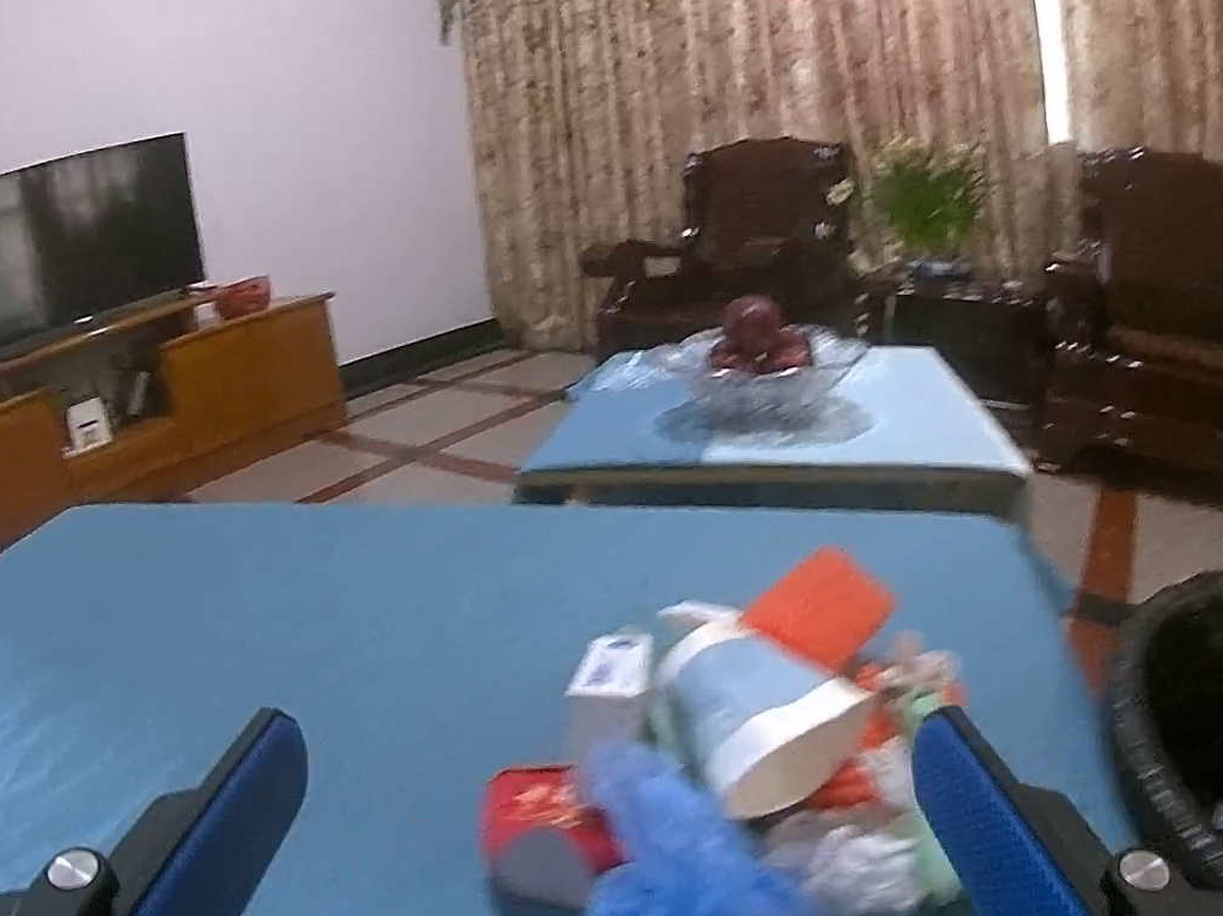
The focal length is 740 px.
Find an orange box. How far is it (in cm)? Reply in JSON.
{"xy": [818, 611], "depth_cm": 41.6}
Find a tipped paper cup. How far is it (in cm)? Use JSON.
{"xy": [770, 731], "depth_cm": 27.0}
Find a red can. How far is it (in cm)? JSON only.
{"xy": [543, 826], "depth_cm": 29.0}
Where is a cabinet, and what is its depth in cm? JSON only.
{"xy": [244, 378], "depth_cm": 269.0}
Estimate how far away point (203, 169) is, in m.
2.599
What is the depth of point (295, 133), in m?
2.939
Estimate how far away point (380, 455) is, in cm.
263.9
